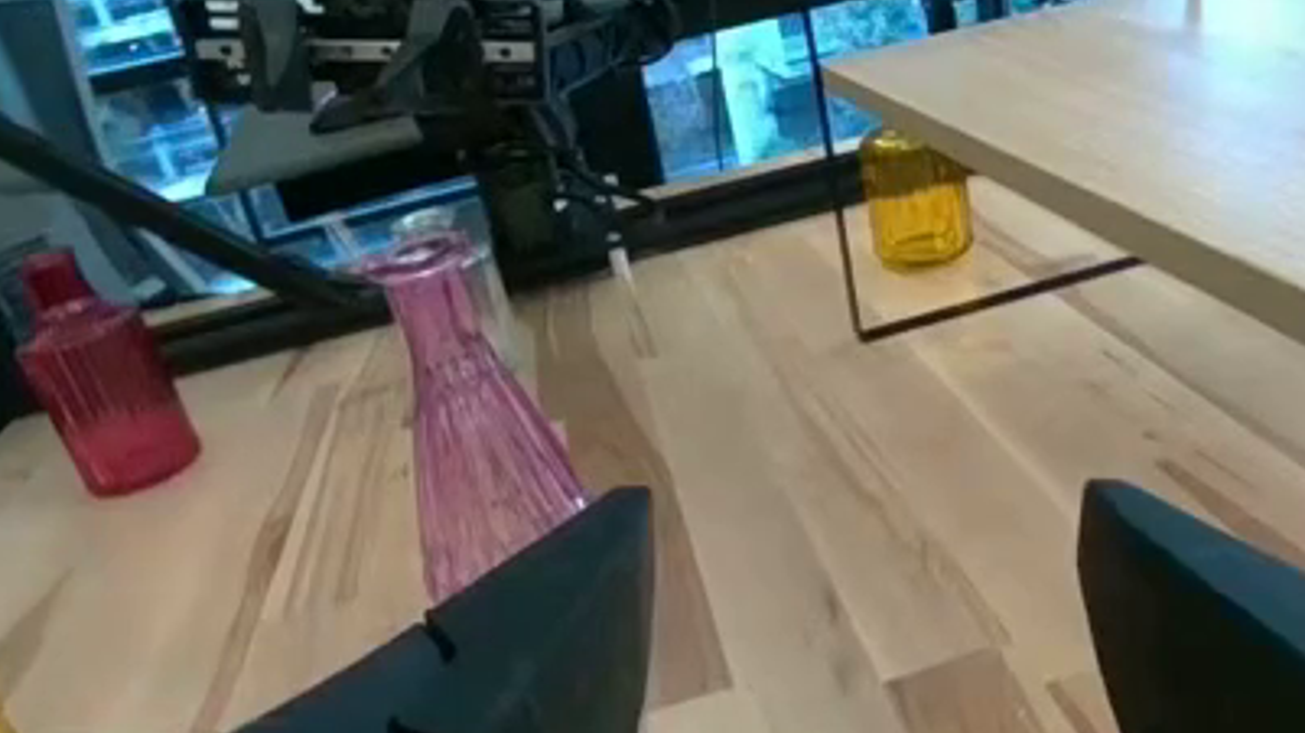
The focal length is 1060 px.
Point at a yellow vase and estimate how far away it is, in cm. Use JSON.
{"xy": [916, 184], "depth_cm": 61.4}
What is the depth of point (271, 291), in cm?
71.9
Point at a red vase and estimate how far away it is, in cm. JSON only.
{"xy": [89, 356], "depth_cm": 53.1}
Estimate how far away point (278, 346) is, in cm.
72.5
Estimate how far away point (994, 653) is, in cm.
33.4
